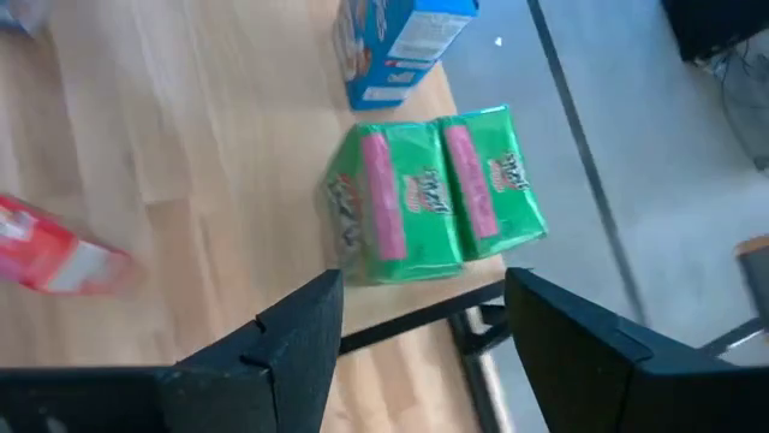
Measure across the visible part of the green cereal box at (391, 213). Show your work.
Real size ≈ 6.9 cm
Endpoints: (375, 124), (404, 281)
Size in pixels = √((404 - 375)² + (281 - 124)²) = 160 px
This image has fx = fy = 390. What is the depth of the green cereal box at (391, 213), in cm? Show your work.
Depth = focal length × real size / size in pixels = 390 × 6.9 / 160 = 16.8 cm
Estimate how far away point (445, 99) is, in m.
0.335
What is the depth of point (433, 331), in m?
0.450
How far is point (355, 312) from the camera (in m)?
0.270
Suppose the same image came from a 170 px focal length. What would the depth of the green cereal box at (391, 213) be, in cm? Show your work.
Depth = focal length × real size / size in pixels = 170 × 6.9 / 160 = 7.3 cm
